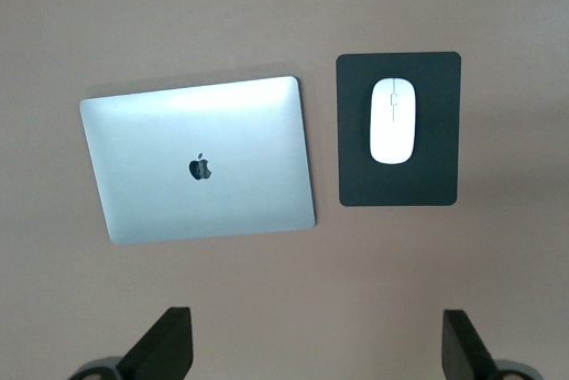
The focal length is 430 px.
Turned upside down by a half turn, would the image show the silver laptop in its left half?
=> no
Looking at this photo, which side of the white mouse holds the silver laptop, left or right?
=> left
A tally swapped the sizes of the two items. Which item, the white mouse or the silver laptop, did it record as the small one?
=> the silver laptop
Set down on a tray, which would leave less free space on it, the white mouse or the silver laptop?
=> the silver laptop
Is there more horizontal room between the white mouse and the right edge of the photo than between it and the left edge?
=> no
